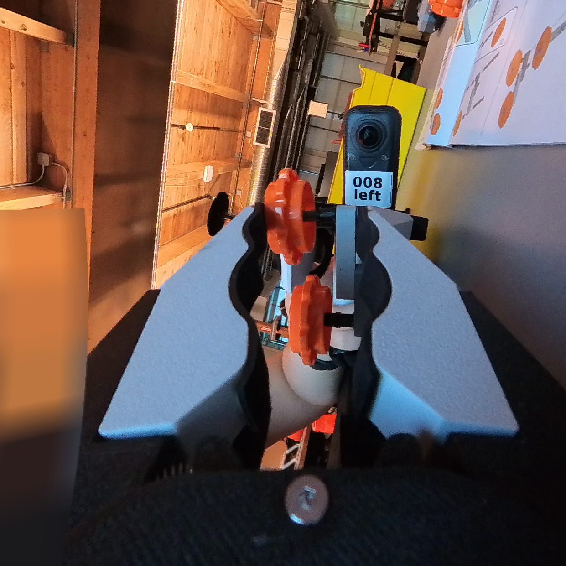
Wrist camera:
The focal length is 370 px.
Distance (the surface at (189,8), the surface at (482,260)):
5731 millimetres
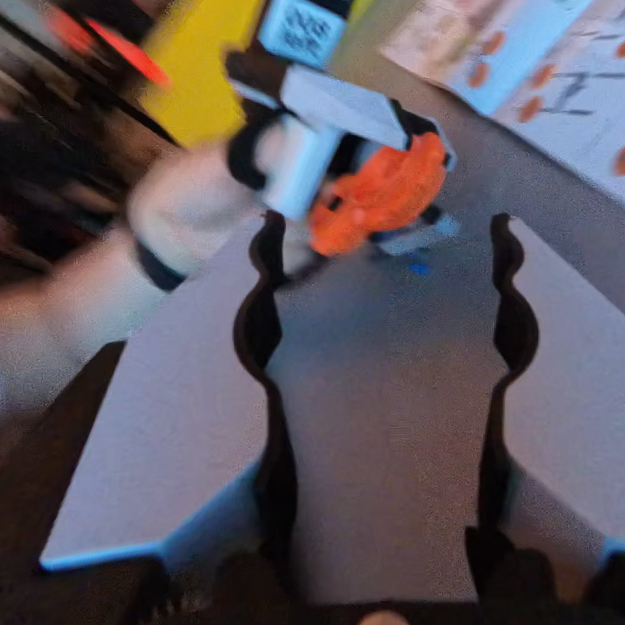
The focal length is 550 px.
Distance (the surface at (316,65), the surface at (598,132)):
160 millimetres
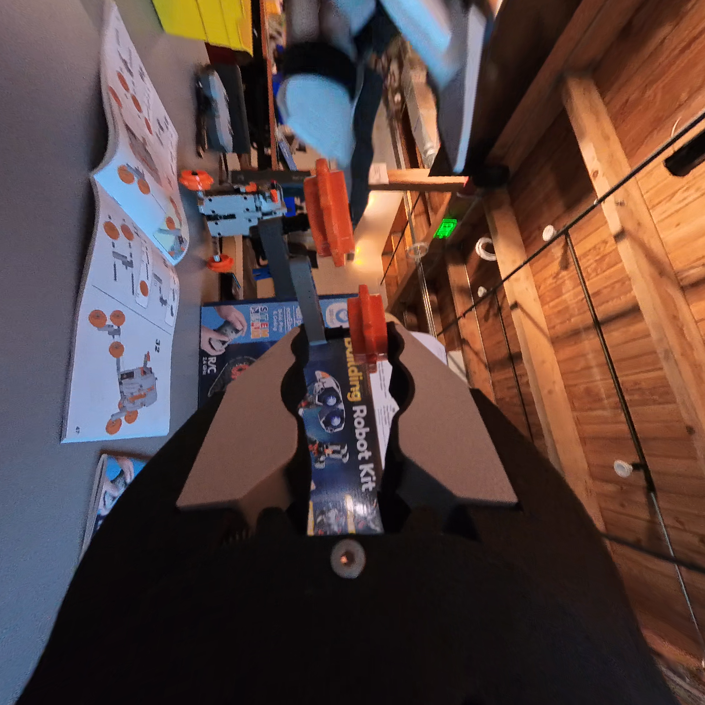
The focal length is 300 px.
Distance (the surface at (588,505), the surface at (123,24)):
3927 millimetres
